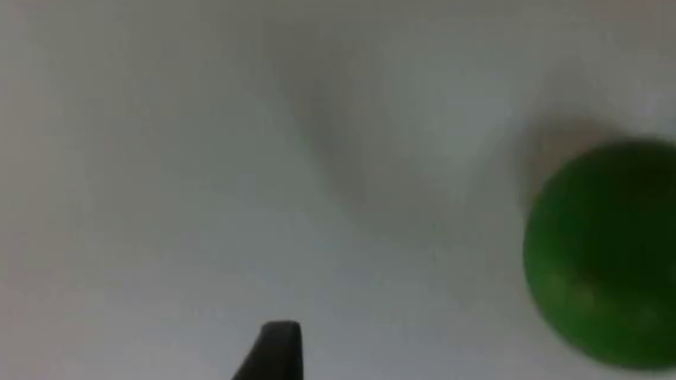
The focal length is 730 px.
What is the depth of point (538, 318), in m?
0.169
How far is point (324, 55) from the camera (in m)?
0.160
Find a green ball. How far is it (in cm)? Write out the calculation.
Pixel: (608, 255)
Endpoints: (609, 144), (609, 363)
Size in pixels = 363 - 144 = 219 px
True size ≈ 4.2 cm
Depth = focal length × true size / size in pixels = 730 × 4.2 / 219 = 14.0 cm
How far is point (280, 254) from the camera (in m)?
0.170
